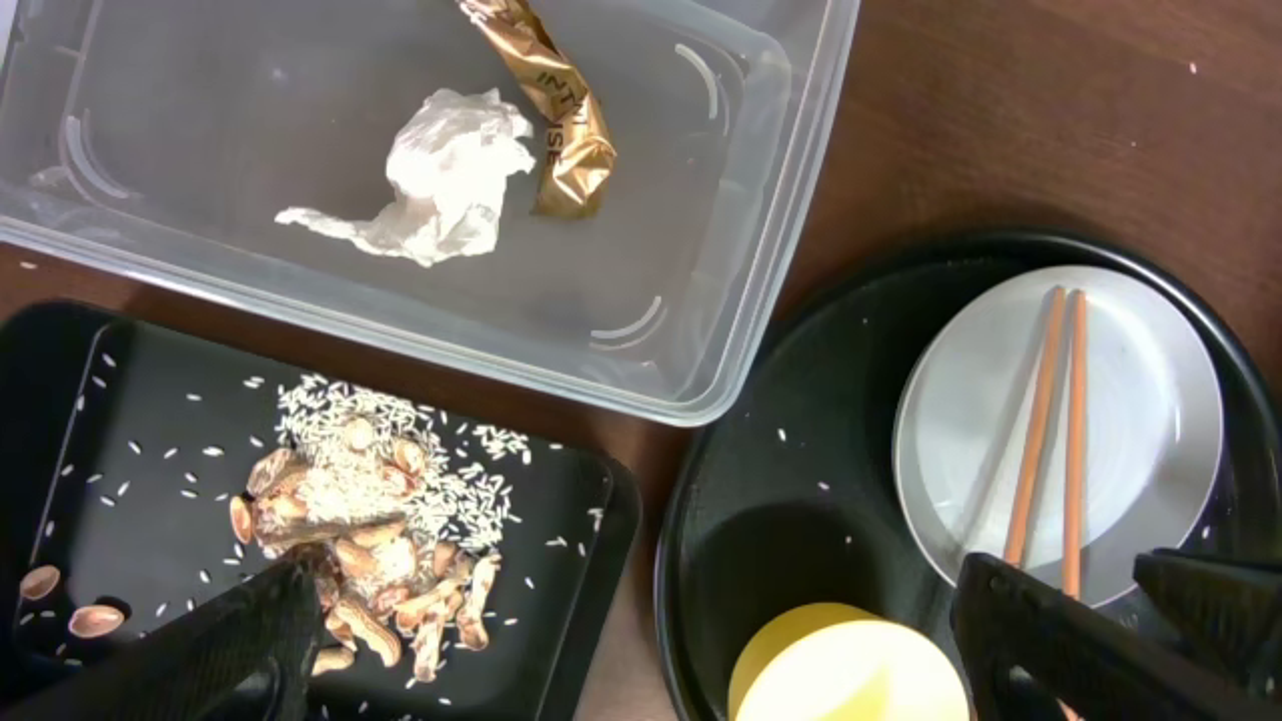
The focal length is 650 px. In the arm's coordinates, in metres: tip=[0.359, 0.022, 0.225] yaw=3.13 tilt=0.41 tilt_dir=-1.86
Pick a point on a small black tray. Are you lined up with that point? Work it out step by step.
Small black tray: pixel (131, 549)
Where the gripper would land: (582, 399)
Offset right in the image ≈ -0.214 m
Offset up in the image ≈ -0.071 m
Image right, in the arm's axes = (cos(yaw), sin(yaw)) = (cos(3.13), sin(3.13)) = (-1.000, 0.012)
Image up, in the arm's axes = (-sin(yaw), cos(yaw)) = (-0.012, -1.000)
Move = offset right · image right + offset up · image up = -0.214 · (-1.000, 0.012) + (-0.071) · (-0.012, -1.000) = (0.215, 0.068) m
New position = tip + move = (0.359, 0.022) + (0.215, 0.068) = (0.574, 0.090) m
Distance to move = √(0.215² + 0.068²) = 0.225 m
Lined up (within 0.02 m)? 0.225 ≥ 0.02, so no
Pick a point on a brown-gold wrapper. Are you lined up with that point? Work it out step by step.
Brown-gold wrapper: pixel (575, 163)
Where the gripper would land: (582, 399)
Offset right in the image ≈ -0.005 m
Offset up in the image ≈ 0.110 m
Image right, in the arm's axes = (cos(yaw), sin(yaw)) = (cos(3.13), sin(3.13)) = (-1.000, 0.012)
Image up, in the arm's axes = (-sin(yaw), cos(yaw)) = (-0.012, -1.000)
Move = offset right · image right + offset up · image up = -0.005 · (-1.000, 0.012) + 0.110 · (-0.012, -1.000) = (0.004, -0.110) m
New position = tip + move = (0.359, 0.022) + (0.004, -0.110) = (0.363, -0.088) m
Distance to move = √(0.004² + (-0.110)²) = 0.110 m
Lined up (within 0.02 m)? 0.110 ≥ 0.02, so no
